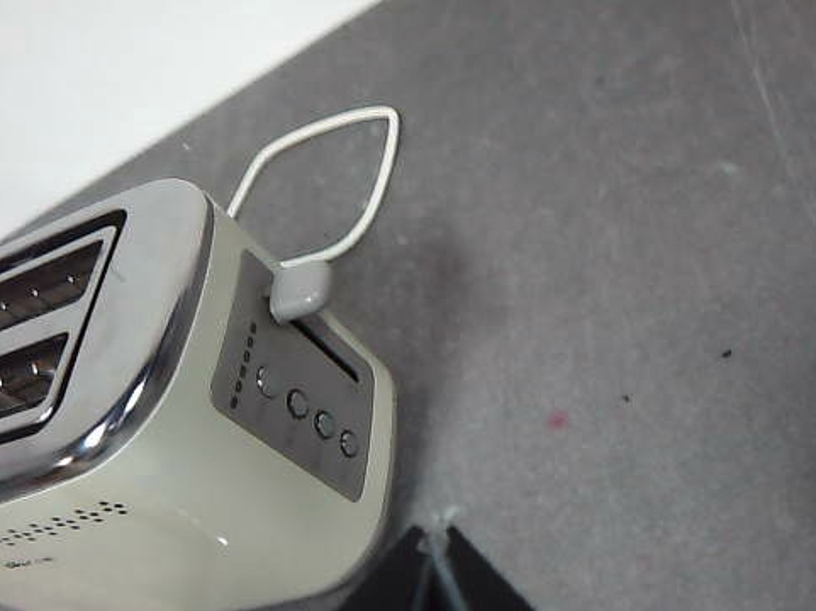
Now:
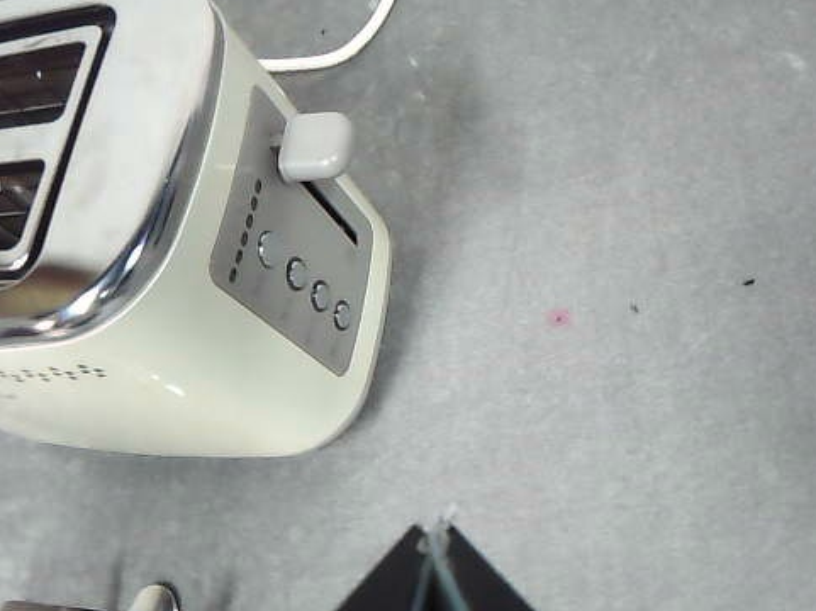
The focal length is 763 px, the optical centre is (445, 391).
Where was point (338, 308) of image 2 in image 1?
[344, 436]
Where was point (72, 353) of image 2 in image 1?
[92, 489]
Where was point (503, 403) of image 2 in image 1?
[516, 509]
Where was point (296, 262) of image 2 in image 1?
[295, 393]
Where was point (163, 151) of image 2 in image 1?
[164, 302]
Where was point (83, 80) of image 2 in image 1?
[101, 266]
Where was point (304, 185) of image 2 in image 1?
[297, 327]
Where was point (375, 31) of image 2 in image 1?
[368, 224]
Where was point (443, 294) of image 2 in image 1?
[449, 422]
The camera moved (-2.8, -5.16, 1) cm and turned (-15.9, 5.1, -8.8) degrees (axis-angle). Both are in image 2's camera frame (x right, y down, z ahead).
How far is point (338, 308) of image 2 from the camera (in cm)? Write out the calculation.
Same point in image 1: (344, 436)
Lens distortion: small
Corrected for the turn = (344, 436) rotated by (15.9, -5.1, 8.8) degrees = (281, 199)
Parallax in y = 199 - 308 = -109 px
Pixels from centre = 199 - 391 = -192 px
Depth = (focal length * move down - pixels from centre * move ahead) / parallax = (763 * (-5.16) - (-192) * 1) / (-109) = (-3937.08 - (-192)) / (-109) = -3745.08 / (-109) = 34.4 cm
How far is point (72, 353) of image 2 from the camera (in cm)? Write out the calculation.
Same point in image 1: (92, 489)
Lens distortion: small
Corrected for the turn = (92, 489) rotated by (15.9, -5.1, 8.8) degrees = (5, 212)
Parallax in y = 212 - 353 = -141 px
Pixels from centre = 212 - 391 = -179 px
Depth = (focal length * move down - pixels from centre * move ahead) / parallax = (763 * (-5.16) - (-179) * 1) / (-141) = (-3937.08 - (-179)) / (-141) = -3758.08 / (-141) = 26.7 cm
